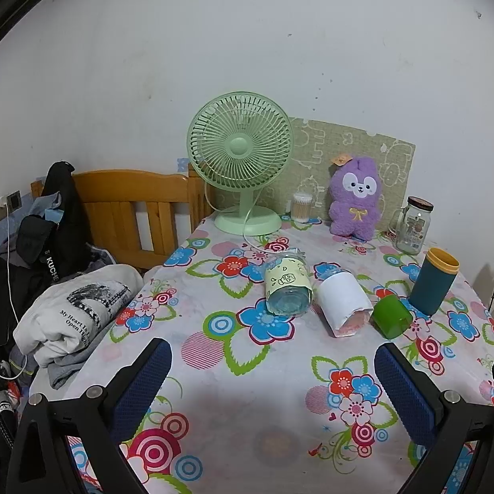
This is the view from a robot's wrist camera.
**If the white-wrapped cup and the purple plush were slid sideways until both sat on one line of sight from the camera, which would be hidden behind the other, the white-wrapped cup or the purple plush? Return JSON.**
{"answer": "the purple plush"}

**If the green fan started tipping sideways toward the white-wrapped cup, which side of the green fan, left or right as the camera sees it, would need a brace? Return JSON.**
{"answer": "right"}

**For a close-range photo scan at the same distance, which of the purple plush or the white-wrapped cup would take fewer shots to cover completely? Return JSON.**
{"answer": "the white-wrapped cup"}

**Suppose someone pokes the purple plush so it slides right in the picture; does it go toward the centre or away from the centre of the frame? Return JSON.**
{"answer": "away from the centre"}

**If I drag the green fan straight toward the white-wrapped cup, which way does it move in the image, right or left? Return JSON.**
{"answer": "right"}

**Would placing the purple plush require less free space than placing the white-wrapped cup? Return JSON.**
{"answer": "no"}

